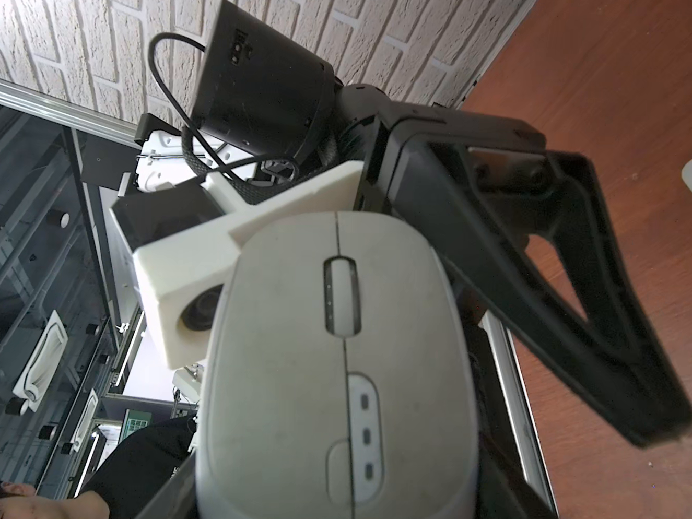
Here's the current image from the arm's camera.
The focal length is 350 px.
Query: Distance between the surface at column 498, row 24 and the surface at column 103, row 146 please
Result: 32 inches
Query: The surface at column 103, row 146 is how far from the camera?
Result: 31 inches
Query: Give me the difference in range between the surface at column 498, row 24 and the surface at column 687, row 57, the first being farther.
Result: 11 inches
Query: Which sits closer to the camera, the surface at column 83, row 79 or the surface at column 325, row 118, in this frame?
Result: the surface at column 325, row 118
